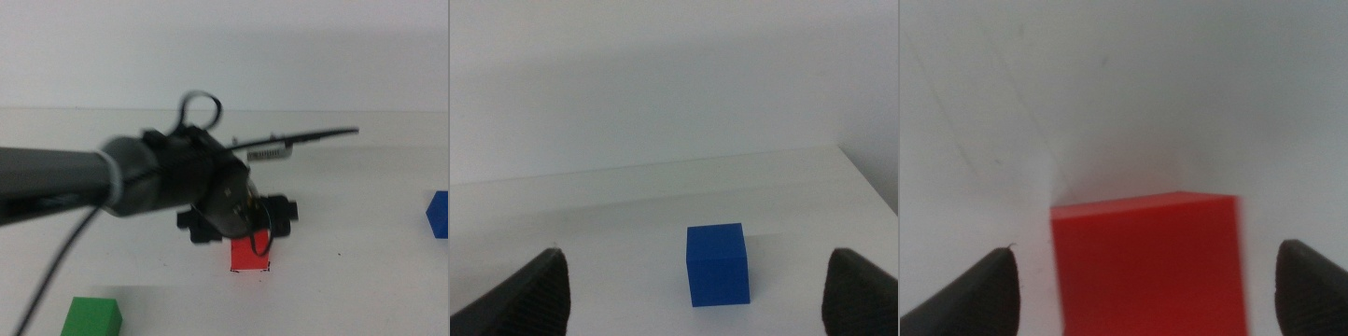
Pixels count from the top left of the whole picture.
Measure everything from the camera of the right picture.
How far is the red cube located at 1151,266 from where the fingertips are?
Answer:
0.004m, roughly.
